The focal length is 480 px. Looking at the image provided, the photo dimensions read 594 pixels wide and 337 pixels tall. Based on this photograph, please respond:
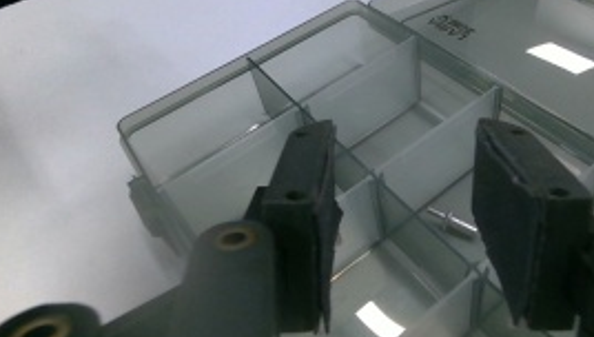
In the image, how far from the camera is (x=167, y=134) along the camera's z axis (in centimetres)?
22.2

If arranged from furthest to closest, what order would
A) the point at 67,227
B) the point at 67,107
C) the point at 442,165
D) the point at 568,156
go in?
1. the point at 67,107
2. the point at 67,227
3. the point at 442,165
4. the point at 568,156

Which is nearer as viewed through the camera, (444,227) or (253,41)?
(444,227)

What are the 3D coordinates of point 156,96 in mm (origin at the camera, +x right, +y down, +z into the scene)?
(-80, -42, 290)

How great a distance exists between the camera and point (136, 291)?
20.8cm

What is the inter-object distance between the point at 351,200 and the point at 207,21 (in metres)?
0.216

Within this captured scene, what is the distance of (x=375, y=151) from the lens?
0.225 metres

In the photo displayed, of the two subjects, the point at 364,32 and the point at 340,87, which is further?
the point at 364,32

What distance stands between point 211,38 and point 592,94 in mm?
228

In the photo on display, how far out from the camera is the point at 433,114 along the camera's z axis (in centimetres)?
23.1

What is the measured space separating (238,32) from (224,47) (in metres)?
0.017

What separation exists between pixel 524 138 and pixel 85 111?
0.266m

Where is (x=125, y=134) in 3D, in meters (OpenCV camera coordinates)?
(-0.070, -0.015, 0.210)

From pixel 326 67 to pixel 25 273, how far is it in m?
0.164

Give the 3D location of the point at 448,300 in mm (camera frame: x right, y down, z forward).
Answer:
(43, 37, 133)

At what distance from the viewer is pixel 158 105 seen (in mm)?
218

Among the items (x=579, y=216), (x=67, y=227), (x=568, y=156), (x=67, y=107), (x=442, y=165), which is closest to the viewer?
(x=579, y=216)

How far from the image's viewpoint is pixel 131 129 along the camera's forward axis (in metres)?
0.212

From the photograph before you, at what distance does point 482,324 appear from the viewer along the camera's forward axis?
156mm

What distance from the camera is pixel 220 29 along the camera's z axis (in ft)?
1.060

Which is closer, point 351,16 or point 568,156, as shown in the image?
point 568,156

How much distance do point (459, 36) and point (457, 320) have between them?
0.152 meters

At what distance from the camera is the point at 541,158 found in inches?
3.08
